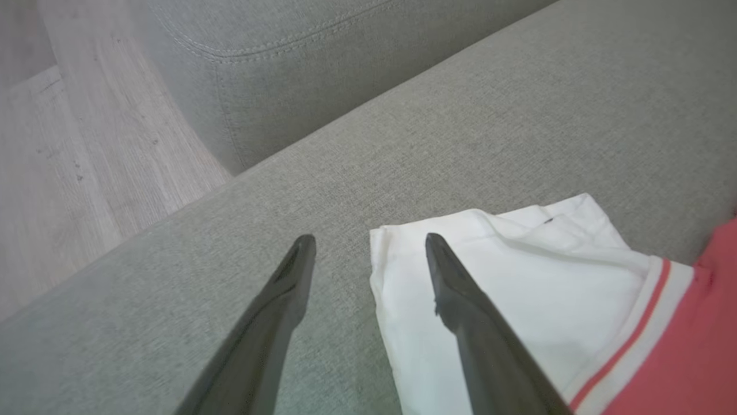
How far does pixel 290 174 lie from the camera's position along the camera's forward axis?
0.175 meters

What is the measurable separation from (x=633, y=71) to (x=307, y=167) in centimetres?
25.0

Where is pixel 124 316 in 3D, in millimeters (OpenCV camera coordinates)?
(-127, 51, 142)

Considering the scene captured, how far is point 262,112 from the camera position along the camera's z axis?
0.865ft

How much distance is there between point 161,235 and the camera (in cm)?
16.4

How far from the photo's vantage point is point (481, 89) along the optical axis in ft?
0.644

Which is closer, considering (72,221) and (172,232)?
(172,232)

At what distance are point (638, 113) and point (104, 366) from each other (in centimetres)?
35.0

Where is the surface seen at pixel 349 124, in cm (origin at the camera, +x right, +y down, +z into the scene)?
(-1.3, -6.5, 19.1)

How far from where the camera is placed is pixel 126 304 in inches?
5.68

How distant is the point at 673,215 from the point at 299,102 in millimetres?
295

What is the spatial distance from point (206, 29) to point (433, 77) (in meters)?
0.195

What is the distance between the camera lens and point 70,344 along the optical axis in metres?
0.136

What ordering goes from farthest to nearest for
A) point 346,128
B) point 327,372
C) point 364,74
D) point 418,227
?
point 364,74 → point 346,128 → point 418,227 → point 327,372

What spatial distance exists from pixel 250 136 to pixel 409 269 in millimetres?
219

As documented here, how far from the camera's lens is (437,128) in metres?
0.182

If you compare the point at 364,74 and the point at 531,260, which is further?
the point at 364,74

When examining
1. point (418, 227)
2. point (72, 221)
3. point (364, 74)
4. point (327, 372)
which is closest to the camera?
point (327, 372)

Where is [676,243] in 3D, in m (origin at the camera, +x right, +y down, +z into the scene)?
(0.175, 0.014, 0.151)

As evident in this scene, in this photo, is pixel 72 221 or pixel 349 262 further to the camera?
pixel 72 221

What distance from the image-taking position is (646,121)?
7.11 inches

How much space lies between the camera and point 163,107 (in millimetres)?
592

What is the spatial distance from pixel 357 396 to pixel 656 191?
0.207 metres
